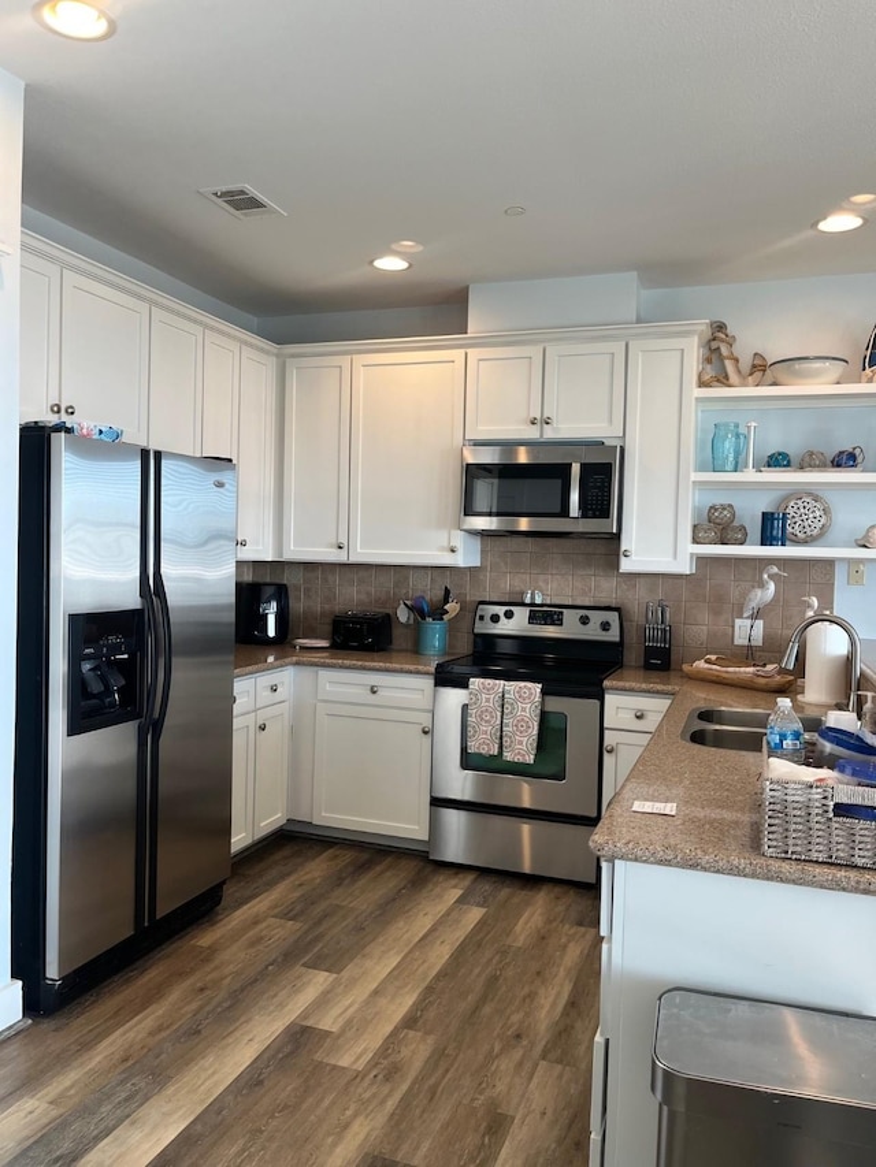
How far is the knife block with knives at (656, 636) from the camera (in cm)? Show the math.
Opposite edges: (660, 601), (660, 672)
Actual size ≈ 31.8 cm
Apparent size = 672 − 601 = 71 px
Focal length ≈ 880 px
Distance = focal length × actual size / apparent size = 880 × 31.8 / 71 = 394.1 cm
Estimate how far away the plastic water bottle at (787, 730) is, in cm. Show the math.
Opposite edges: (785, 697), (785, 760)
Actual size ≈ 14.8 cm
Apparent size = 760 − 697 = 63 px
Distance = focal length × actual size / apparent size = 880 × 14.8 / 63 = 206.7 cm
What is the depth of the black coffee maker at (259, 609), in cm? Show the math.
Opposite edges: (263, 581), (263, 645)
Actual size ≈ 31.8 cm
Apparent size = 645 − 581 = 64 px
Distance = focal length × actual size / apparent size = 880 × 31.8 / 64 = 437.2 cm
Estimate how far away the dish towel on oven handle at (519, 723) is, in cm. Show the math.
Opposite edges: (523, 681), (519, 763)
Actual size ≈ 33.5 cm
Apparent size = √((523 − 519)² + (763 − 681)²) = 82 px
Distance = focal length × actual size / apparent size = 880 × 33.5 / 82 = 359.5 cm
